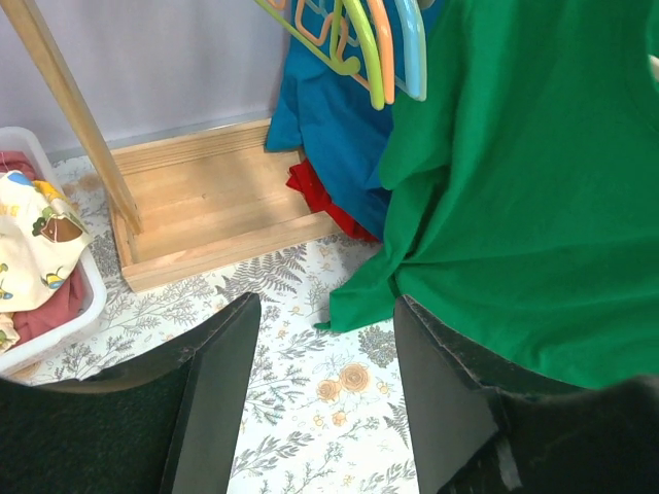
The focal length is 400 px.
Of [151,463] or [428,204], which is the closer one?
[151,463]

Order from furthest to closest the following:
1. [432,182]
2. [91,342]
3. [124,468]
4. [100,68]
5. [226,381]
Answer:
[100,68], [91,342], [432,182], [226,381], [124,468]

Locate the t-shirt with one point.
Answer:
[515,185]

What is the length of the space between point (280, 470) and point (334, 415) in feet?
0.305

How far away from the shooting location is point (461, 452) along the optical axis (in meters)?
0.073

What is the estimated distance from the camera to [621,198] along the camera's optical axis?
1.054 ft

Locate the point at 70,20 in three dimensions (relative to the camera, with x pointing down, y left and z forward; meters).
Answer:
(-0.323, 0.364, 0.550)

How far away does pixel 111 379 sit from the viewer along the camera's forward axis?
71 mm

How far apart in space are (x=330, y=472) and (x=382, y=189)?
0.414m

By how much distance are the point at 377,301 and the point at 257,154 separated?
1.194 ft

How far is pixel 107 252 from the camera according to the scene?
0.603m

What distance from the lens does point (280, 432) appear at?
0.505 metres

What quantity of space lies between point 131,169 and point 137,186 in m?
0.034

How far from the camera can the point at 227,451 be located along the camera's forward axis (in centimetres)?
10.7

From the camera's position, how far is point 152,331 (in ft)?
1.806

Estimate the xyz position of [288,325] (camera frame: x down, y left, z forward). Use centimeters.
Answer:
(10.6, 6.3, 58.0)

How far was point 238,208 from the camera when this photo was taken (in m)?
0.668

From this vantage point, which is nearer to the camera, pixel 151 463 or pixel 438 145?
pixel 151 463
